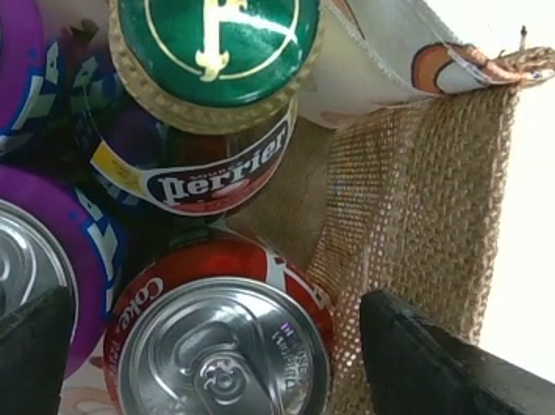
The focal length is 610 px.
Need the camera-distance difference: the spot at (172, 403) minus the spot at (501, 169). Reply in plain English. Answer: The spot at (172, 403) is farther from the camera than the spot at (501, 169) by 2.0 centimeters.
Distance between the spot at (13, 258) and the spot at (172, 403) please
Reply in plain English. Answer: A straight line from the spot at (13, 258) to the spot at (172, 403) would be 5.3 centimeters long.
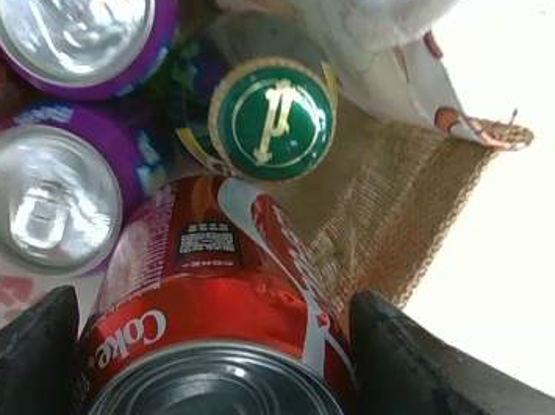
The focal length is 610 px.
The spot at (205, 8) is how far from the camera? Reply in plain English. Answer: The spot at (205, 8) is at a depth of 30.2 centimeters.
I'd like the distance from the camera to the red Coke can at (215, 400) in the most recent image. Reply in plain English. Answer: The camera depth at the red Coke can at (215, 400) in the most recent image is 11.2 centimeters.
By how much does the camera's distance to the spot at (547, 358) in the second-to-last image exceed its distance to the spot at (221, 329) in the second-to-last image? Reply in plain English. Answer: The front-to-back separation from the spot at (221, 329) in the second-to-last image back to the spot at (547, 358) in the second-to-last image is 13.8 centimeters.
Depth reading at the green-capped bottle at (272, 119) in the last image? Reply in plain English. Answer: From the lens, the green-capped bottle at (272, 119) in the last image is about 13.3 centimeters away.
